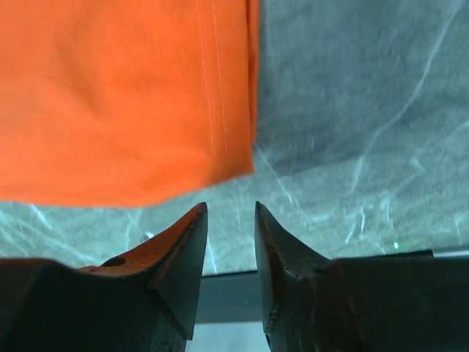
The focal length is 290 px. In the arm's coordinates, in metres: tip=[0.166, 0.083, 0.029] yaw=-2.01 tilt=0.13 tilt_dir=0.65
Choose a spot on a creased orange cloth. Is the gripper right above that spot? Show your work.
Creased orange cloth: pixel (127, 97)
Where the gripper would land: (235, 179)
Gap right in the picture ≈ -0.045 m
Gap up in the picture ≈ 0.054 m
Picture right, in the arm's axes = (cos(yaw), sin(yaw)) = (cos(-2.01), sin(-2.01)) = (-0.425, -0.905)
Picture up, in the arm's axes = (-sin(yaw), cos(yaw)) = (0.905, -0.425)
Move = gap right · picture right + gap up · picture up = -0.045 · (-0.425, -0.905) + 0.054 · (0.905, -0.425) = (0.068, 0.018) m
New position = tip + move = (0.166, 0.083) + (0.068, 0.018) = (0.234, 0.101) m
Distance to move = √(0.068² + 0.018²) = 0.070 m
Lined up (within 0.02 m)? 0.070 ≥ 0.02, so no
